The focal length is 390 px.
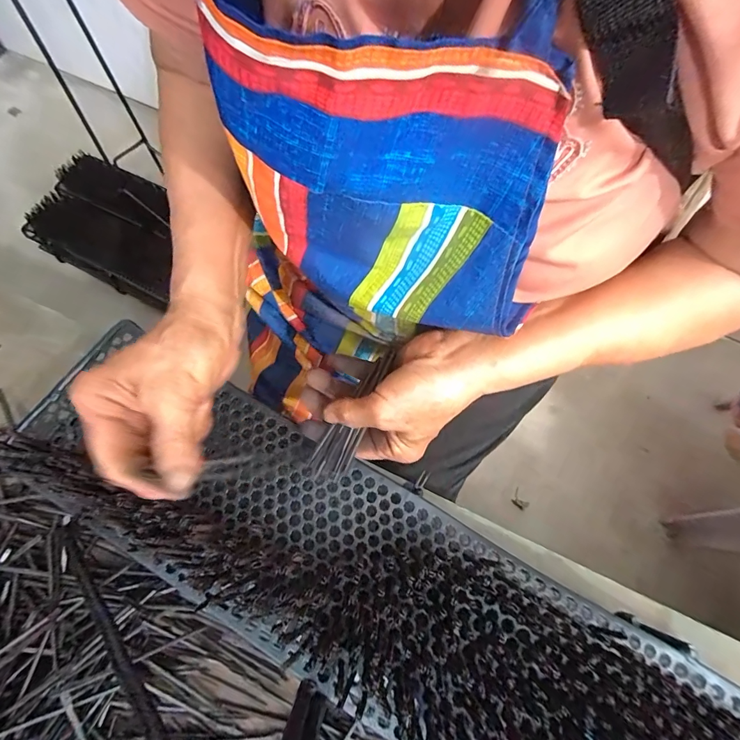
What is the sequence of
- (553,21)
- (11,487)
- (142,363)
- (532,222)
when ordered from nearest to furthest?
(553,21) < (532,222) < (142,363) < (11,487)

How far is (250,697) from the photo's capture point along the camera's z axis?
1.062 ft

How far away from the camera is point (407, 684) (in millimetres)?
256

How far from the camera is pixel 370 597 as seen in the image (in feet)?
0.915

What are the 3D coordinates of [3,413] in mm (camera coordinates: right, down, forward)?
(-384, 46, 409)

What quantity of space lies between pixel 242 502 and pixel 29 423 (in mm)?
186

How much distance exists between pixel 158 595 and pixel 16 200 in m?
1.614

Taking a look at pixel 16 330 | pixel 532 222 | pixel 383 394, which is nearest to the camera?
pixel 532 222

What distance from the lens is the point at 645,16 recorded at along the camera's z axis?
5.19 inches

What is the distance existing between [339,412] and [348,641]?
15.6 cm

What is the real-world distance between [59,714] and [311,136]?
1.362ft

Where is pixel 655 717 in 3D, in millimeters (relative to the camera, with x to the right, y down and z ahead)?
(160, 195, 219)

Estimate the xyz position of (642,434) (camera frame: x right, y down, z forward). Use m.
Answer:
(0.668, 0.157, 0.957)

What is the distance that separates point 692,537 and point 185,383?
39.41 inches

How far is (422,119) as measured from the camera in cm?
16.5

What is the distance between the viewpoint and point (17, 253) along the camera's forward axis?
1.142 metres

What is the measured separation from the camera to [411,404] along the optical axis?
248 millimetres

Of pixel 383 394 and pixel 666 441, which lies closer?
pixel 383 394

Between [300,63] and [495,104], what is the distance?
0.261 ft

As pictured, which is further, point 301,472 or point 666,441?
point 666,441

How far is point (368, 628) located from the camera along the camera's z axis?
27.1 centimetres

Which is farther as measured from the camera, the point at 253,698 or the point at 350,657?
the point at 253,698

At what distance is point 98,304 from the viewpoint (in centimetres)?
121.6
